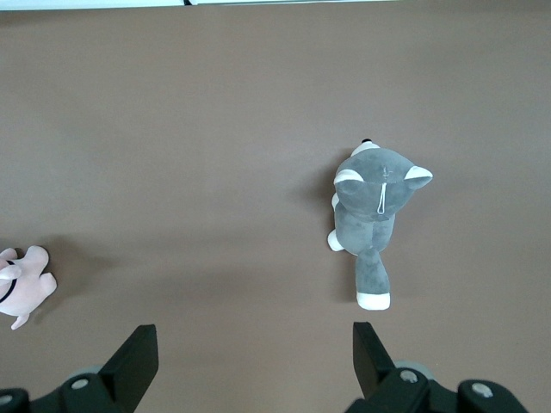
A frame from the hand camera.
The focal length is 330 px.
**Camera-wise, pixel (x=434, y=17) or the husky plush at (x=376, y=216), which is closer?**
Going with the husky plush at (x=376, y=216).

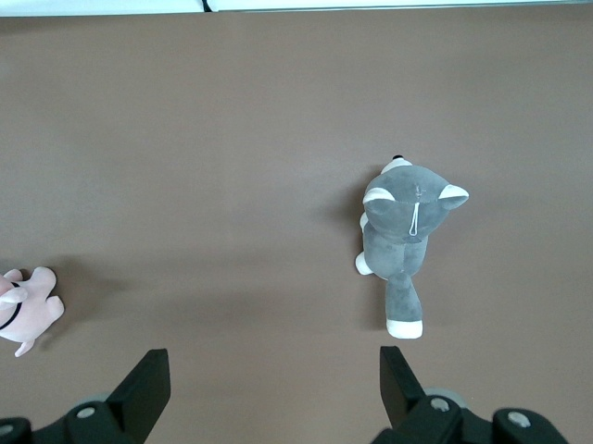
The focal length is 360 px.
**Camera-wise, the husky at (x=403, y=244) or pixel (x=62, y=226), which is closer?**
Going with the husky at (x=403, y=244).

